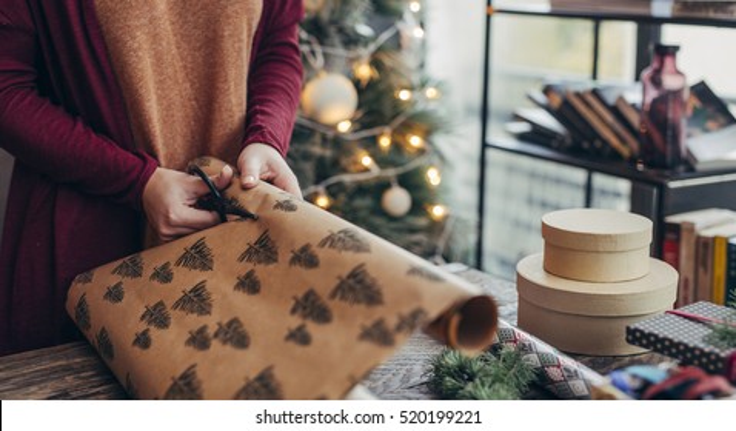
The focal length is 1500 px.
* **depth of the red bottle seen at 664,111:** 3.25m
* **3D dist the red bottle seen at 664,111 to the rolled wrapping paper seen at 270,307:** 1.55m
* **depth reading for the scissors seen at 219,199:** 2.19m
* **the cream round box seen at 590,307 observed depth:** 2.20m
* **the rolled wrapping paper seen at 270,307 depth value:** 1.95m
